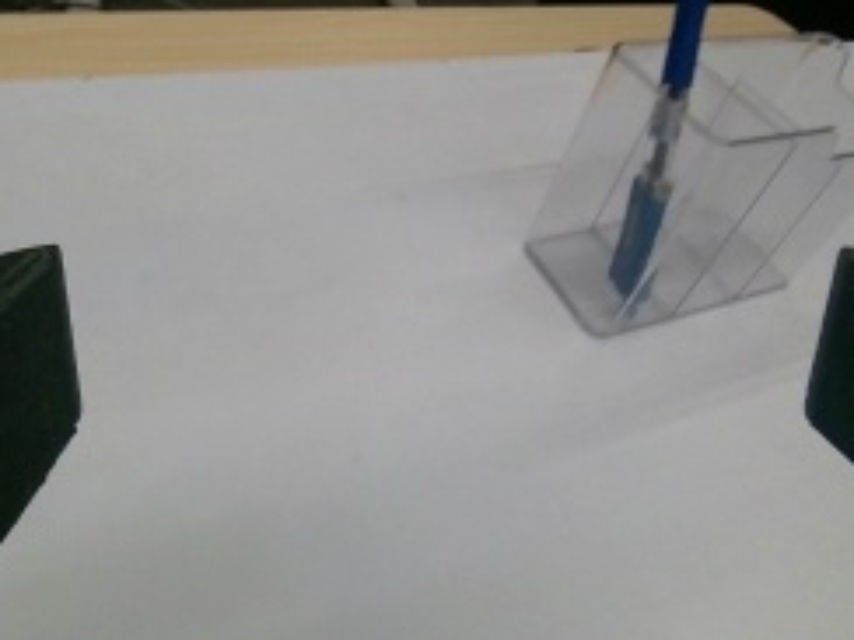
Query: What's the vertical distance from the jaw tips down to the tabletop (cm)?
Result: I'd estimate 14.4 cm.
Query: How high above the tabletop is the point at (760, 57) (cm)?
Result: Its height is 9.3 cm.
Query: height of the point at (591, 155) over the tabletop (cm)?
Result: Its height is 6.4 cm.
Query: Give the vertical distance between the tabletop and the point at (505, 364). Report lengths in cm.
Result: It's 0.0 cm up.
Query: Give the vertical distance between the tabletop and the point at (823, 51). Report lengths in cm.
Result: It's 9.7 cm up.
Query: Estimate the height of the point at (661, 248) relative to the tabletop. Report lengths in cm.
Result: Its height is 5.1 cm.
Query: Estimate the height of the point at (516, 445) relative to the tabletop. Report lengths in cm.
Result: It's 0.0 cm up.
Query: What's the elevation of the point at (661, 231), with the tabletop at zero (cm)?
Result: Its height is 5.9 cm.
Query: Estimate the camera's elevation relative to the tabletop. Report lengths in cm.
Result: It's 22.0 cm up.
